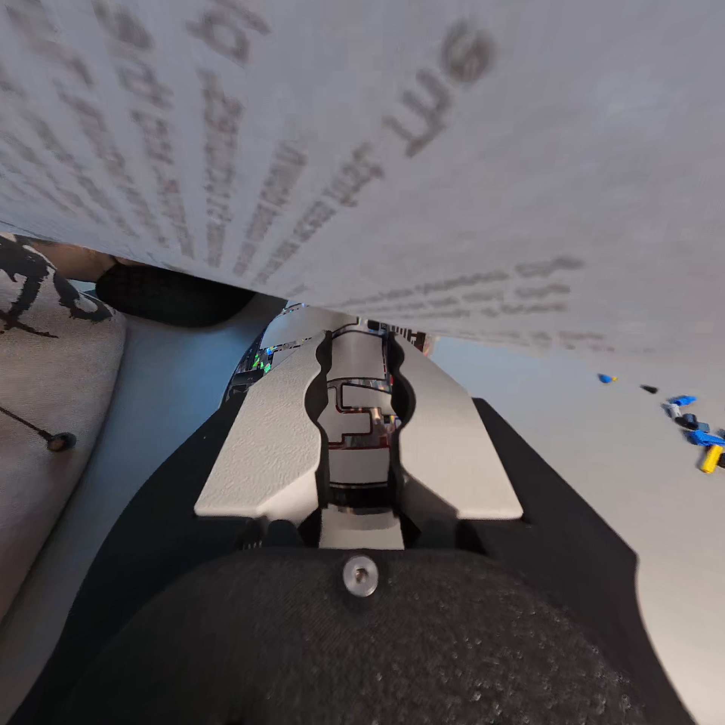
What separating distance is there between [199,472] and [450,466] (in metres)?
0.058

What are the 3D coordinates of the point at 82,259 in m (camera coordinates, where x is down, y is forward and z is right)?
(-0.110, 0.324, -0.298)

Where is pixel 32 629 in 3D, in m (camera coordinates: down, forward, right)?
(0.146, 0.166, -0.180)

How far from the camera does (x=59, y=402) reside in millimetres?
217

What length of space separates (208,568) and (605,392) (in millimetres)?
280

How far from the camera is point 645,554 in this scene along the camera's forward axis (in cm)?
17.0

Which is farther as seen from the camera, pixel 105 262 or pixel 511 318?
pixel 105 262

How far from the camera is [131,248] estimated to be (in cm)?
8.7

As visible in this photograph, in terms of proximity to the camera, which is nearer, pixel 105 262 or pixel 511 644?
pixel 511 644

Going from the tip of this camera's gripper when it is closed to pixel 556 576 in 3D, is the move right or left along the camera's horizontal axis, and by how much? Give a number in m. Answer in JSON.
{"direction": "right", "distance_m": 0.034}

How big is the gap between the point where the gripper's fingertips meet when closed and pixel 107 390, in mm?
239

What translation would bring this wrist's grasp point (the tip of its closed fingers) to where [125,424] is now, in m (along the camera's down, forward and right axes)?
(0.064, 0.090, -0.189)

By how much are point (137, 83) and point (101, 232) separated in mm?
62

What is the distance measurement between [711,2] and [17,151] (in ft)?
0.307

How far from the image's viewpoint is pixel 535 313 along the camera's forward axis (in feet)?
0.182

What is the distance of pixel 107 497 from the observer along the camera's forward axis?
20.8 centimetres

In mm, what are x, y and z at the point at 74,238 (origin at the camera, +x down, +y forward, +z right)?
(-37, 91, -87)

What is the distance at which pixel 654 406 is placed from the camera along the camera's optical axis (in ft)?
0.735

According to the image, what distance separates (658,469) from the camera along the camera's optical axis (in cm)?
19.7

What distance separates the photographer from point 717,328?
0.044 meters

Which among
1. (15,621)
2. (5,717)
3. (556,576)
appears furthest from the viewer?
(15,621)

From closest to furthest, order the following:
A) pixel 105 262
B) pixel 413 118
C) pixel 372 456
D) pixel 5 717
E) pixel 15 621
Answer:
pixel 413 118, pixel 372 456, pixel 5 717, pixel 15 621, pixel 105 262

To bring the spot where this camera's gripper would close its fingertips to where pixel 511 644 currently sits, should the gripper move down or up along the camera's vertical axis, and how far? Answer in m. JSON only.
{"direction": "down", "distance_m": 0.054}

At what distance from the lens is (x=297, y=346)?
156 mm

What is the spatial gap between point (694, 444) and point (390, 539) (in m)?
0.214
